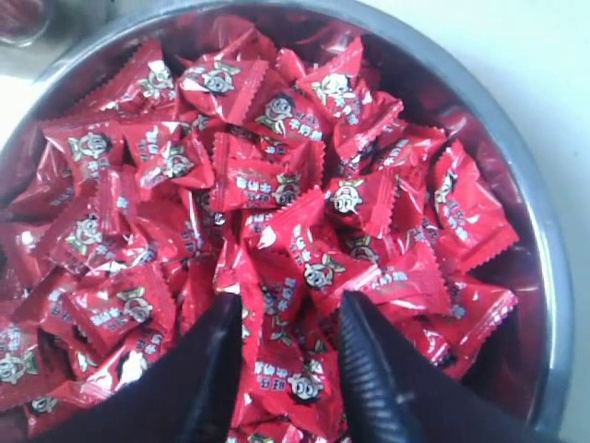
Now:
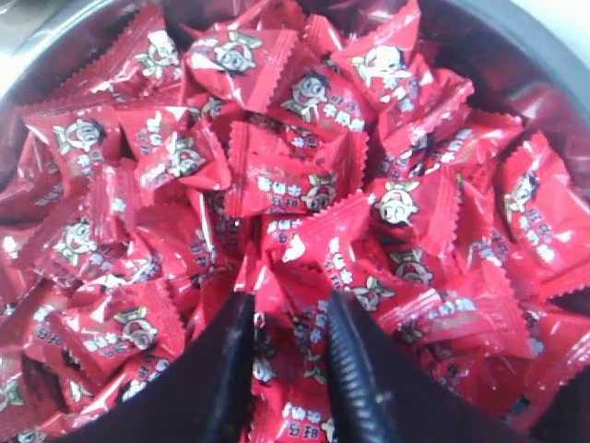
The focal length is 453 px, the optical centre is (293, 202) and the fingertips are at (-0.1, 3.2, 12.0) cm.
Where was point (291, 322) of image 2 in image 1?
[262, 293]
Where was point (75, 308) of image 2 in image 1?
[83, 290]
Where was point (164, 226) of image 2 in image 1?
[159, 217]
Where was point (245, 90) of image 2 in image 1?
[226, 108]
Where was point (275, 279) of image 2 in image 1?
[250, 260]
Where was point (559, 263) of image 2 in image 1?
[471, 241]
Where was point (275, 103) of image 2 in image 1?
[250, 118]
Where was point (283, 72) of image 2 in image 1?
[256, 93]
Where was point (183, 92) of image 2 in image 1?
[177, 110]
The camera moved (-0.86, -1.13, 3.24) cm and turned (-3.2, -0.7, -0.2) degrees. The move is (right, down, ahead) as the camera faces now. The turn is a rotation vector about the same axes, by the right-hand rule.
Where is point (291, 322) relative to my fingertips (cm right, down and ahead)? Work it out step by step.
In image 1: (262, 293)
Lens distortion: small
Without the rotation = (262, 293) rotated by (3.2, 0.7, 0.2) degrees = (268, 267)
Disparity in y = 267 − 322 = -55 px
Pixels from centre = 267 − 202 = 65 px
Depth = (focal length × move down − pixels from centre × move ahead) / disparity = (453 × (-1.13) − 65 × 3.24) / (-55) = (-511.89 − 210.6) / (-55) = -722.49 / (-55) = 13.1 cm
Right of the camera = (x − centre x) × depth / focal length = (291 − 293) × 13.1 / 453 = -0.1 cm
Down from the camera = (y − centre y) × depth / focal length = (322 − 202) × 13.1 / 453 = 3.5 cm
From the fingertips = (right, down, depth) − fingertips = (-0.1, 3.5, 13.1) − (-0.1, 3.2, 12.0) = (0.0, 0.3, 1.1) cm
Would closing now pinch that exact spot? maybe
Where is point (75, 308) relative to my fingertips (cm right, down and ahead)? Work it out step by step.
In image 1: (83, 290)
Lens distortion: small
Without the rotation = (83, 290) rotated by (3.2, 0.7, 0.2) degrees = (91, 263)
Disparity in y = 263 − 308 = -45 px
Pixels from centre = 263 − 202 = 61 px
Depth = (focal length × move down − pixels from centre × move ahead) / disparity = (453 × (-1.13) − 61 × 3.24) / (-45) = (-511.89 − 197.64) / (-45) = -709.53 / (-45) = 15.8 cm
Right of the camera = (x − centre x) × depth / focal length = (75 − 293) × 15.8 / 453 = -7.6 cm
Down from the camera = (y − centre y) × depth / focal length = (308 − 202) × 15.8 / 453 = 3.7 cm
From the fingertips = (right, down, depth) − fingertips = (-7.6, 3.7, 15.8) − (-0.1, 3.2, 12.0) = (-7.5, 0.5, 3.8) cm
Would closing now pinch that exact spot? no
